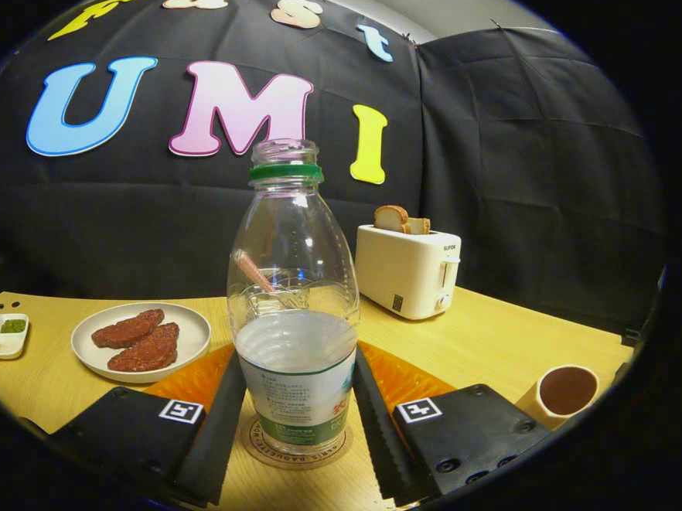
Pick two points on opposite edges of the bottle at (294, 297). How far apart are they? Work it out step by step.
True size ~ 5.7 cm
Edge pixels: (227, 297), (358, 297)
Size in the image = 358 - 227 = 131 px
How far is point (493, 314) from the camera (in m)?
0.401
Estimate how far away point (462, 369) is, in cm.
23.4
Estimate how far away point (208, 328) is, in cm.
28.8
